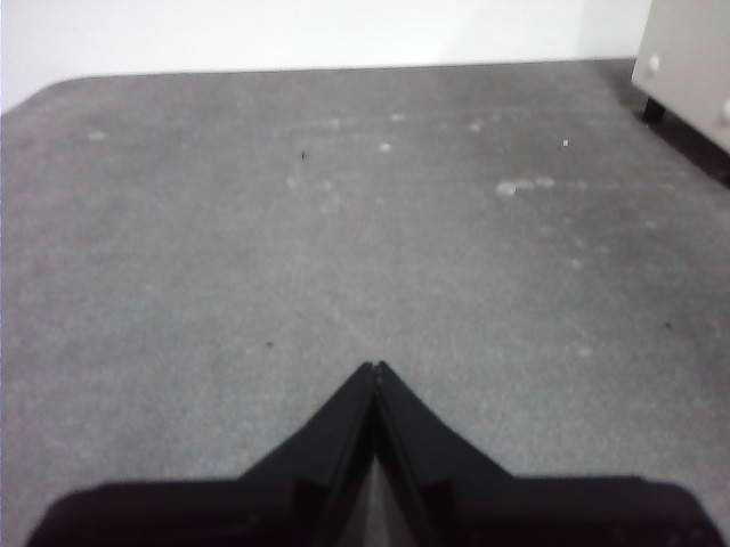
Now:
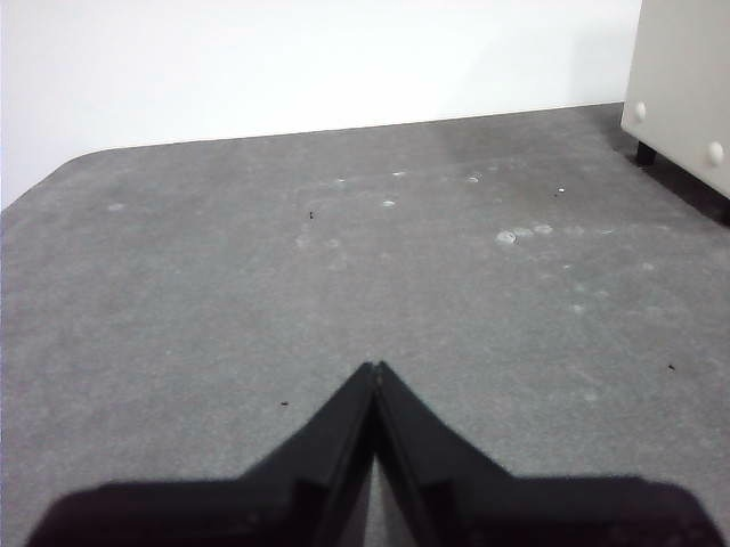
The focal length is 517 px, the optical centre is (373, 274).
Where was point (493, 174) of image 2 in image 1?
[495, 124]
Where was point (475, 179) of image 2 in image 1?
[476, 127]
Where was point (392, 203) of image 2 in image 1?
[389, 147]
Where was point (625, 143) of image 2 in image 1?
[634, 98]
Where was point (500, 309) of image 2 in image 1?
[496, 260]
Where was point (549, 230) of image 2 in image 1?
[551, 183]
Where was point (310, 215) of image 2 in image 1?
[302, 156]
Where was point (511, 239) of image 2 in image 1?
[511, 191]
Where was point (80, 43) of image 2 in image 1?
out of view
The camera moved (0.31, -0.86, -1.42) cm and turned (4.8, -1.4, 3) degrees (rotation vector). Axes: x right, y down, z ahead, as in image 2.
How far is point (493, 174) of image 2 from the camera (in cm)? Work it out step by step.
Same point in image 1: (495, 124)
Lens distortion: small
Corrected for the turn = (495, 124) rotated by (-4.8, 1.4, -3) degrees = (499, 163)
Disparity in y = 163 - 174 = -11 px
Pixels from centre = 163 - 274 = -111 px
Depth = (focal length · move down - pixels from centre · move ahead) / disparity = (517 · (-0.86) - (-111) · (-1.42)) / (-11) = (-444.62 - 157.62) / (-11) = -602.24 / (-11) = 54.7 cm
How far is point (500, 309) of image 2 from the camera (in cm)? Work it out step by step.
Same point in image 1: (496, 260)
Lens distortion: small
Corrected for the turn = (496, 260) rotated by (-4.8, 1.4, -3) degrees = (510, 297)
Disparity in y = 297 - 309 = -12 px
Pixels from centre = 297 - 274 = 23 px
Depth = (focal length · move down - pixels from centre · move ahead) / disparity = (517 · (-0.86) - 23 · (-1.42)) / (-12) = (-444.62 - (-32.66)) / (-12) = -411.96 / (-12) = 34.3 cm
